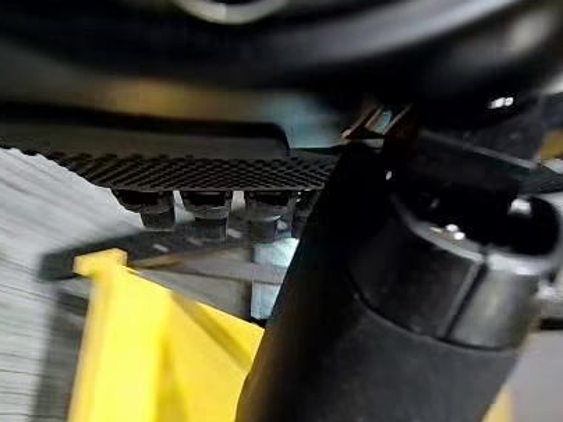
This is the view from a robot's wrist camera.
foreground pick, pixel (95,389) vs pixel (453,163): pixel (453,163)
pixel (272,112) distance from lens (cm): 6
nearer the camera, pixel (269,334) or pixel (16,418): pixel (269,334)
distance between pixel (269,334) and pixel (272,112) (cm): 4
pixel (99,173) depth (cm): 8
